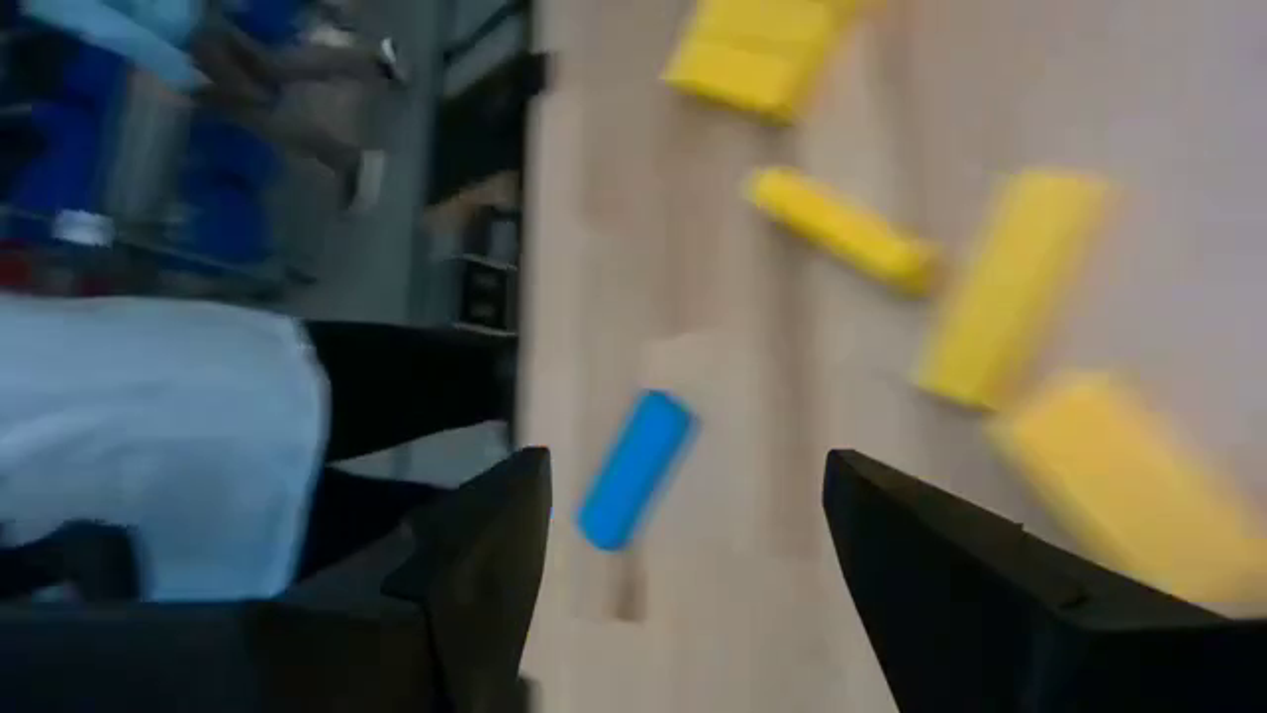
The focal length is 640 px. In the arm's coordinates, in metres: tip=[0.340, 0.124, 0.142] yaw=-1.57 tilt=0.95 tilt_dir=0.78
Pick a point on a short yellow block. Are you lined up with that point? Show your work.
Short yellow block: pixel (1141, 502)
Going straight down, the gripper lands at: (970, 497)
Error right in the picture ≈ 0.047 m
Error up in the picture ≈ -0.004 m
Picture right, in the arm's axes = (cos(yaw), sin(yaw)) = (cos(-1.57), sin(-1.57)) = (0.001, -1.000)
Picture up, in the arm's axes = (-sin(yaw), cos(yaw)) = (1.000, 0.001)
Move = error right × picture right + error up × picture up = 0.047 × (0.001, -1.000) + (-0.004) × (1.000, 0.001) = (-0.004, -0.047) m
Target = tip + move = (0.340, 0.124) + (-0.004, -0.047) = (0.336, 0.077) m
Distance to move = √((-0.004)² + (-0.047)²) = 0.047 m
Lined up (within 0.02 m)? 0.047 ≥ 0.02, so no
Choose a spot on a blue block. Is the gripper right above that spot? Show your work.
Blue block: pixel (658, 432)
Going straight down, the gripper lands at: (970, 497)
Error right in the picture ≈ -0.123 m
Error up in the picture ≈ 0.031 m
Picture right, in the arm's axes = (cos(yaw), sin(yaw)) = (cos(-1.57), sin(-1.57)) = (0.001, -1.000)
Picture up, in the arm's axes = (-sin(yaw), cos(yaw)) = (1.000, 0.001)
Move = error right × picture right + error up × picture up = -0.123 × (0.001, -1.000) + 0.031 × (1.000, 0.001) = (0.031, 0.123) m
Target = tip + move = (0.340, 0.124) + (0.031, 0.123) = (0.371, 0.247) m
Distance to move = √(0.031² + 0.123²) = 0.127 m
Lined up (within 0.02 m)? 0.127 ≥ 0.02, so no
